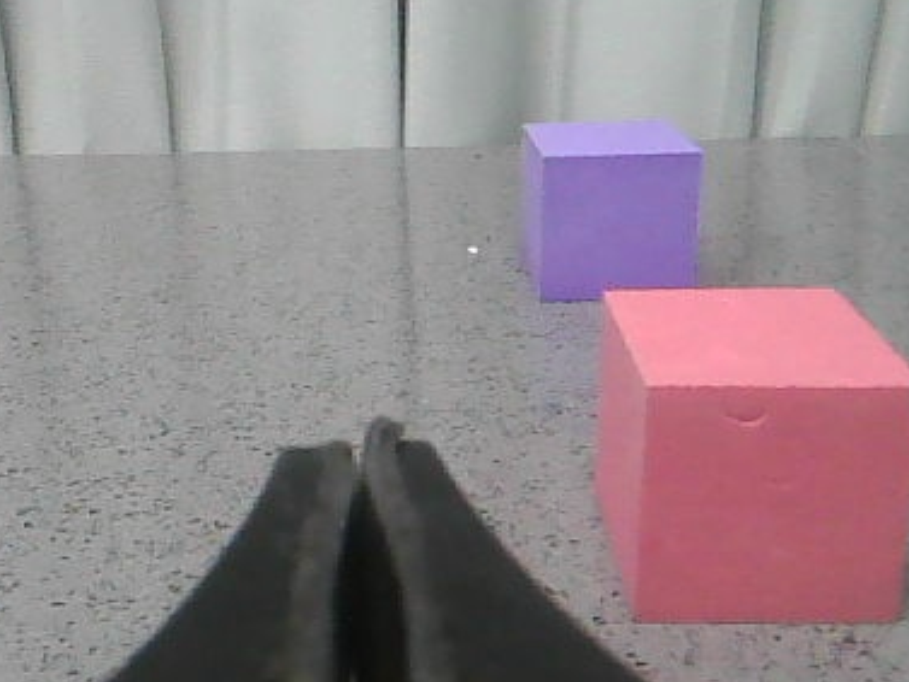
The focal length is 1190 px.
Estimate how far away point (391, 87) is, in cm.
69.4
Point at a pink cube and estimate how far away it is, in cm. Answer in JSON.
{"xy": [763, 415], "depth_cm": 25.9}
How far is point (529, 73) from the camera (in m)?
0.704
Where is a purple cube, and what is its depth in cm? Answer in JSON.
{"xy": [611, 186], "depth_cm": 45.3}
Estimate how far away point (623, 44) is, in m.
0.674
